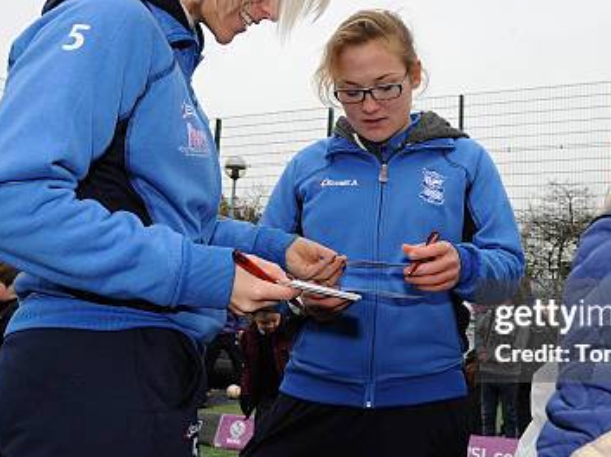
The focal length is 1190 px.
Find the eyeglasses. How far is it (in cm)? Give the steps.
Pixel: (369, 90)
Opposite edges: (336, 97), (404, 89)
Size in the image = √((404 − 336)² + (97 − 89)²) = 68 px
True size ≈ 13.6 cm
Depth = focal length × true size / size in the image = 1190 × 13.6 / 68 = 238.0 cm
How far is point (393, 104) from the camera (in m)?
2.38
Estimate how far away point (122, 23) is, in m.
1.50
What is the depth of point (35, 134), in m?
1.41
